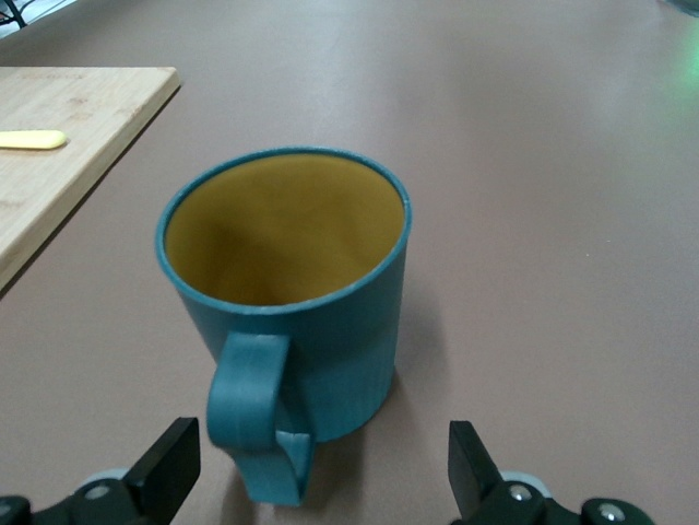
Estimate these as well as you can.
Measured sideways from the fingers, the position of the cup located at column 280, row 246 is 2.1 centimetres left.
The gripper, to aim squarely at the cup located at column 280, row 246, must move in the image up.
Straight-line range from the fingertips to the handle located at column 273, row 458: 4.9 centimetres.
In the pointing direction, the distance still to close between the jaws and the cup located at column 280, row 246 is 2.7 centimetres.
